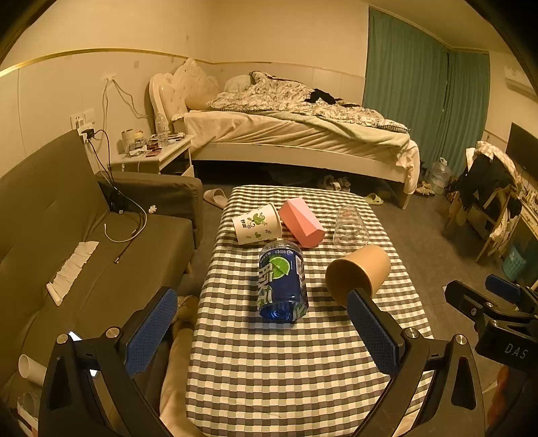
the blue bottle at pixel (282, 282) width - 7 cm
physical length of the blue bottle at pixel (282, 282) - 13 cm
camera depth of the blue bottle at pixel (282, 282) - 26 cm
